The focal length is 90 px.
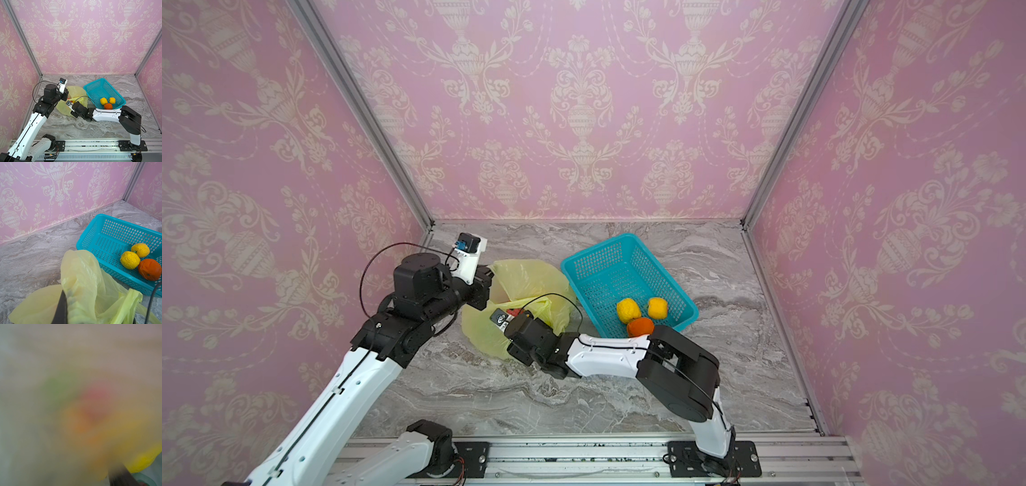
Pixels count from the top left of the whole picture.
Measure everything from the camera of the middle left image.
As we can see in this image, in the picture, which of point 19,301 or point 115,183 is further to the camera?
point 115,183

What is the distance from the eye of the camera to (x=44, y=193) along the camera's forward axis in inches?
17.42

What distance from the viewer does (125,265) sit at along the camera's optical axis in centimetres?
42.4

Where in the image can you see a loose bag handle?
(133,296)

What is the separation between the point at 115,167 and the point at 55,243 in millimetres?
576

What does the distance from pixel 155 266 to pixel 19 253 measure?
0.597 m

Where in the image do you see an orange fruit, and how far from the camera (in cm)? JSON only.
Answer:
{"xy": [150, 269], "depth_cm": 38.7}

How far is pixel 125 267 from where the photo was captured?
0.445 meters

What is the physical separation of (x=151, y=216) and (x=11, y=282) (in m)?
0.909

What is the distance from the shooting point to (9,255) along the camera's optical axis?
1.383ft

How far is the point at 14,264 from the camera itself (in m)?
0.395

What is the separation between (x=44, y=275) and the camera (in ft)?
1.260

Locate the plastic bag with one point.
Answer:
(80,271)

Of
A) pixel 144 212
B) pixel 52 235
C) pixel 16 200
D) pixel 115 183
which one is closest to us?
pixel 16 200

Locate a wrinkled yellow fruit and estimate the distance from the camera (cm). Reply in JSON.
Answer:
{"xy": [130, 260], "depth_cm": 40.7}

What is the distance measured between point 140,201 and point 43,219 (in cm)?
75.2

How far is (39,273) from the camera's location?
386mm

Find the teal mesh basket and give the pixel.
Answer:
(87, 240)

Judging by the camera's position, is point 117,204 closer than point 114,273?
No

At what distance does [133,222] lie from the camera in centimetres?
65.2

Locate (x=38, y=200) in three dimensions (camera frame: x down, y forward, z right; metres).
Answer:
(-0.209, 0.445, -0.225)

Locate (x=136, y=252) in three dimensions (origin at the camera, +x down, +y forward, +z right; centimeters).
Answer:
(4.0, 46.2, 25.0)
